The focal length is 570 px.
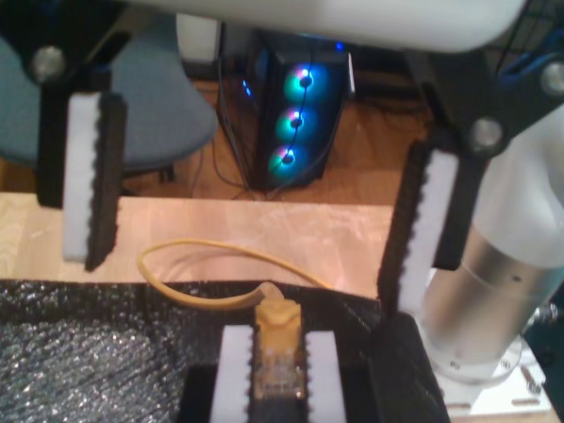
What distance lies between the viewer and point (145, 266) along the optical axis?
22.72 inches

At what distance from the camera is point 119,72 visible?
1389 mm

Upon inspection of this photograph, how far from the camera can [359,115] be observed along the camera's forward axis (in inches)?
97.14

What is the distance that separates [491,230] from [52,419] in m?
0.348

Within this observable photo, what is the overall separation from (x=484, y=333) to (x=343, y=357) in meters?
0.148

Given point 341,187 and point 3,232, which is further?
point 341,187

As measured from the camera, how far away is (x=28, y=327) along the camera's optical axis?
41.7cm

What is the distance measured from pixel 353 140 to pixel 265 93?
0.692 m

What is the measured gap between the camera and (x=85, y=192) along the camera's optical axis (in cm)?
13.8

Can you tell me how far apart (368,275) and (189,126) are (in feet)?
2.499

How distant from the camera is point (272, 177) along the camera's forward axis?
192.6 centimetres

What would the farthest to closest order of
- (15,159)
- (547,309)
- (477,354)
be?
(15,159), (547,309), (477,354)

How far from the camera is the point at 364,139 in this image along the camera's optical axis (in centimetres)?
233.5

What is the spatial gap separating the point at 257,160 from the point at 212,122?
1.746ft

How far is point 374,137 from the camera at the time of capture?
2.363 m

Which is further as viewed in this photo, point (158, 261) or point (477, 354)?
point (158, 261)

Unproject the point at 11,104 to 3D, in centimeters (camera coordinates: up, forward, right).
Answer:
(22.1, 121.2, -55.9)

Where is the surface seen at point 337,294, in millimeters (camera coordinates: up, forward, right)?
(-73, 506, 49)

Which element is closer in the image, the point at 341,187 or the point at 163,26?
the point at 163,26

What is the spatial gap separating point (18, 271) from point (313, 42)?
52.32 inches

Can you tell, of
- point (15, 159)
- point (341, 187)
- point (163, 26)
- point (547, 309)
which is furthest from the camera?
point (341, 187)

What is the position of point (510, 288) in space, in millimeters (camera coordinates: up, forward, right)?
(-64, 477, 190)

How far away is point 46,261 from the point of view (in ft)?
1.880
